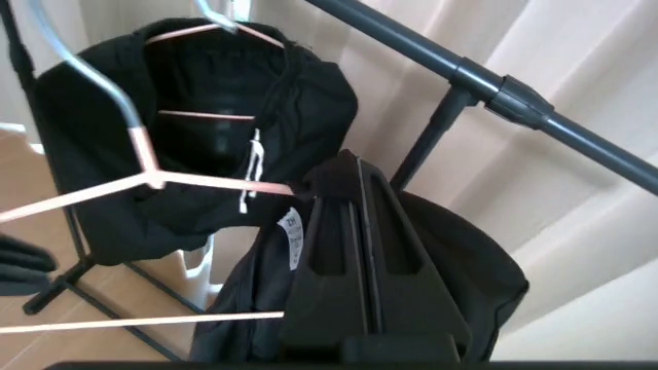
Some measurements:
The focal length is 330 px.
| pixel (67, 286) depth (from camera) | 107.9 cm |
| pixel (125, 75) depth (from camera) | 35.6 cm |
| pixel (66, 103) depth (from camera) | 37.1 cm |
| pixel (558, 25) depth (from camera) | 39.8 cm |
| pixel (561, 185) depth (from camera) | 50.6 cm |
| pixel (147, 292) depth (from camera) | 116.4 cm |
